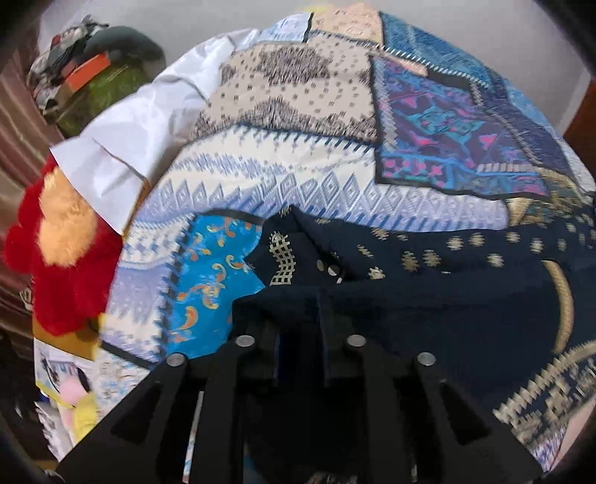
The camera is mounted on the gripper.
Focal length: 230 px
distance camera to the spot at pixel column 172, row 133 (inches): 9.5
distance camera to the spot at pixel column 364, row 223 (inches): 6.6
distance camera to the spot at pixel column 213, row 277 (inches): 5.8
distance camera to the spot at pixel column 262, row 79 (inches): 9.6
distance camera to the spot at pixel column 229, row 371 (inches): 2.5
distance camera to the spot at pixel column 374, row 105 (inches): 9.1
